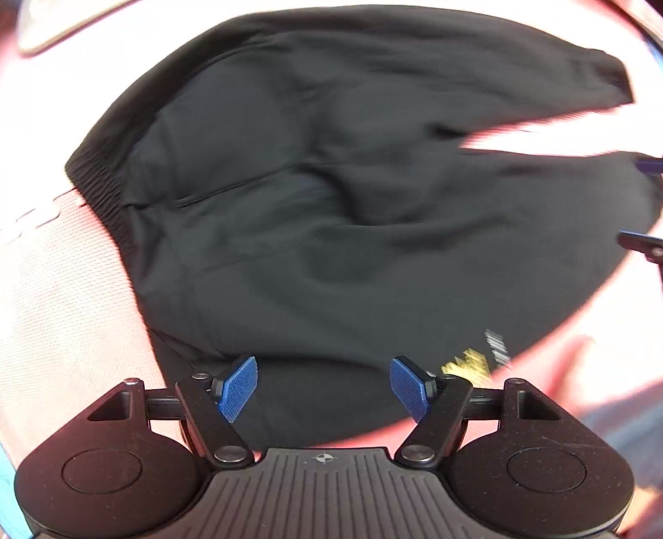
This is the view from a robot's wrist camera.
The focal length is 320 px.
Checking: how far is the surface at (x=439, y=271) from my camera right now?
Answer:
~27.6 cm.
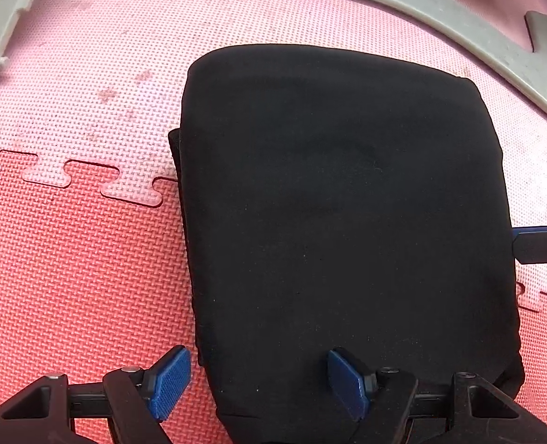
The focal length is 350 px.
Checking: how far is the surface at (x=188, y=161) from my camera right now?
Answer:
~16.2 cm.
